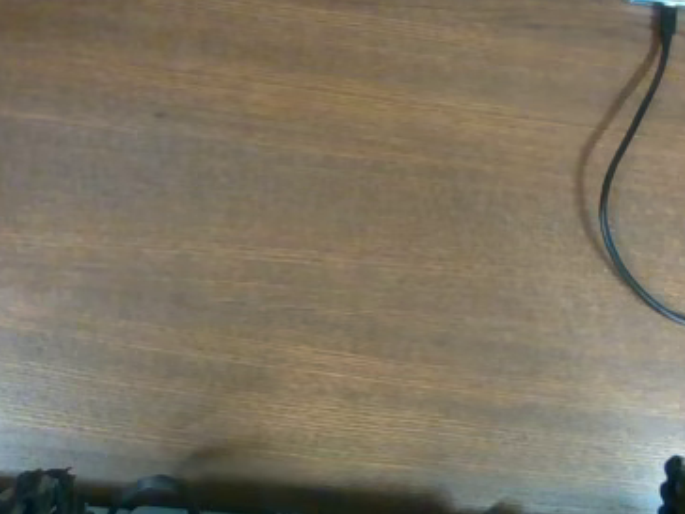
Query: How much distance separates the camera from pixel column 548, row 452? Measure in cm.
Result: 36.2cm.
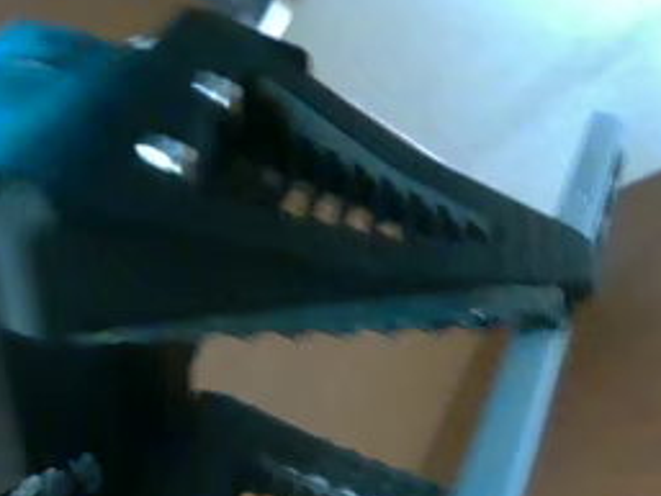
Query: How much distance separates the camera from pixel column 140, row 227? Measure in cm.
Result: 10.1cm.
